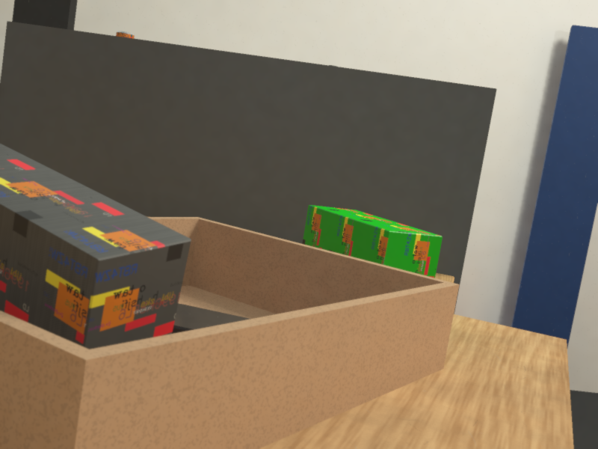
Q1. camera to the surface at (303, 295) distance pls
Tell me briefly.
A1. Depth: 0.708 m.

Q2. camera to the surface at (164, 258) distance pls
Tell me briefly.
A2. Depth: 0.393 m.

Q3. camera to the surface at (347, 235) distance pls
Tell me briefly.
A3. Depth: 0.788 m.

